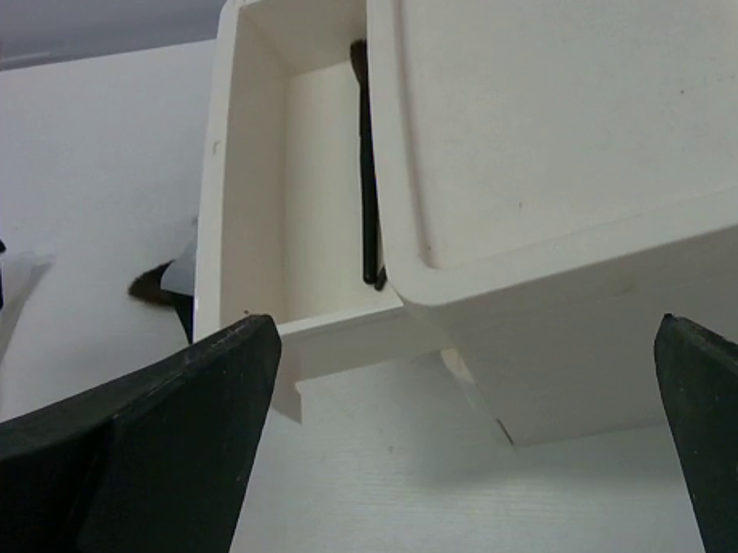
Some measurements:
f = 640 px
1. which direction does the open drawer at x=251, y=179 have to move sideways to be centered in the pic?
right
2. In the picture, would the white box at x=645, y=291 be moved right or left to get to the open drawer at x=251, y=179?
left
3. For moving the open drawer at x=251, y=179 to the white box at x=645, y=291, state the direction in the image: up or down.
down
